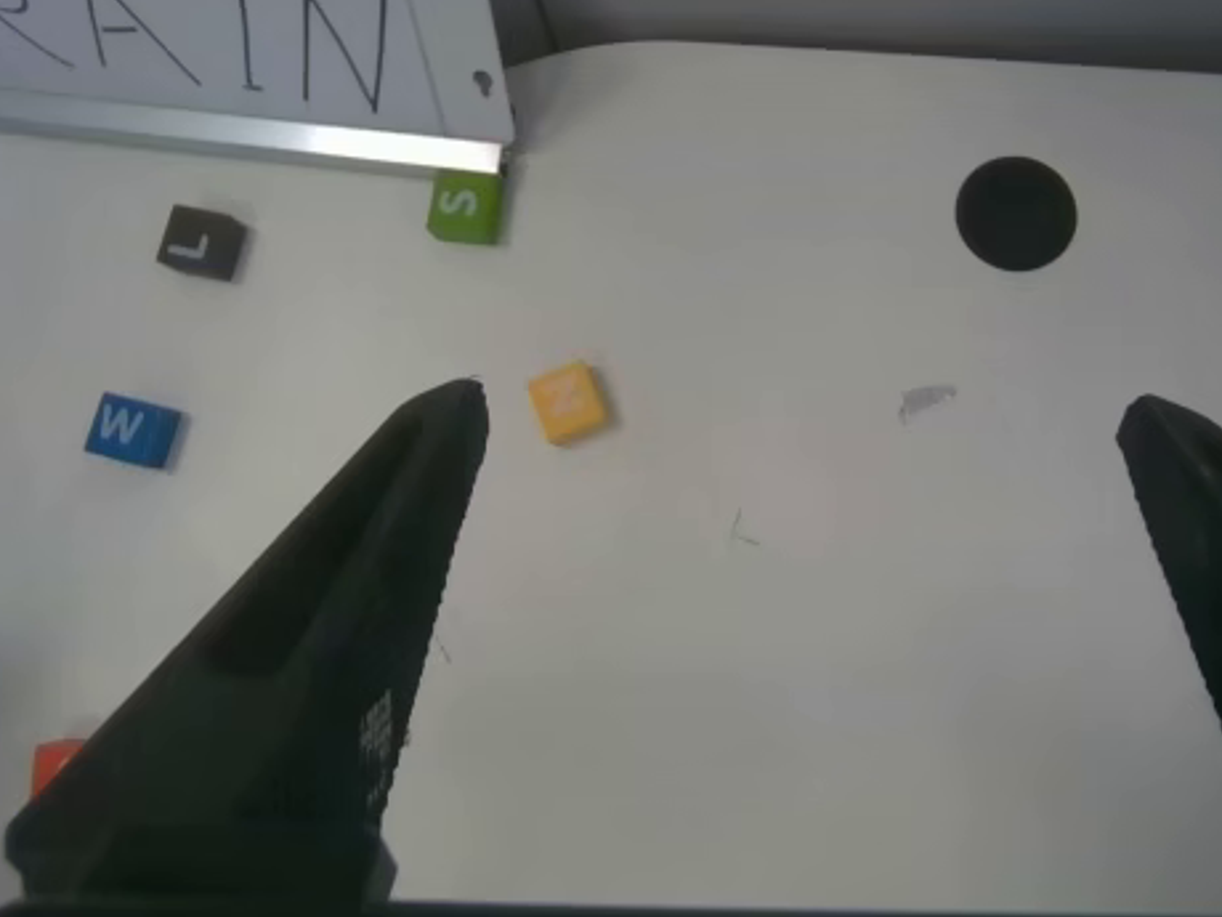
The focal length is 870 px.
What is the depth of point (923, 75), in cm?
43.1
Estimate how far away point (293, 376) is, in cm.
41.5
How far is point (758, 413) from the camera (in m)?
0.41
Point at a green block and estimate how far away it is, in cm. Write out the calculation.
Location: (466, 203)
Edges: (432, 204), (501, 210)
Span in the image = √((501 - 432)² + (210 - 204)²) = 69 px
True span ≈ 3.3 cm
Depth = focal length × true span / span in the image = 870 × 3.3 / 69 = 41.6 cm
